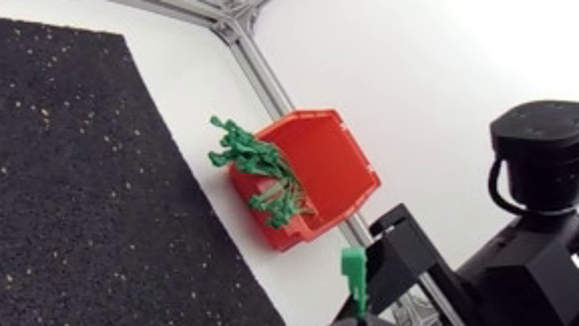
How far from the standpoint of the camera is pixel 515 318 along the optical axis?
223 mm

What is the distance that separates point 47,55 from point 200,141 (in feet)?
0.791

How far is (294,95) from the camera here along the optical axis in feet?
2.871

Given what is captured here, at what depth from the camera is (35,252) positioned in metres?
0.282

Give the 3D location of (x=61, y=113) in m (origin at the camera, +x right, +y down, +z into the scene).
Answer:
(-0.209, -0.048, 0.379)

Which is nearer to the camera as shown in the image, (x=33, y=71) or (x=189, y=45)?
(x=33, y=71)

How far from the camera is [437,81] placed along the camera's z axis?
777 mm

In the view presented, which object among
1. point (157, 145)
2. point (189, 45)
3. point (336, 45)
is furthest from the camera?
point (336, 45)

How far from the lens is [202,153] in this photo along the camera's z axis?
1.881 feet

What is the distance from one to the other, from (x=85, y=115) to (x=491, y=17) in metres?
0.673

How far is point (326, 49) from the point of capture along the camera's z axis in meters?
0.844

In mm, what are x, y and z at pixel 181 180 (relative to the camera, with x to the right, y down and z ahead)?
(-117, 17, 484)

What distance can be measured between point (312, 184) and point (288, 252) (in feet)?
0.490

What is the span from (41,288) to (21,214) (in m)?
0.057

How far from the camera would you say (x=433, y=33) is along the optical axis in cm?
77.0

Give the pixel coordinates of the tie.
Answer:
(354, 276)

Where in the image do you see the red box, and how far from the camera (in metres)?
(314,172), 0.729 metres

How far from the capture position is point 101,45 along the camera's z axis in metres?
0.484
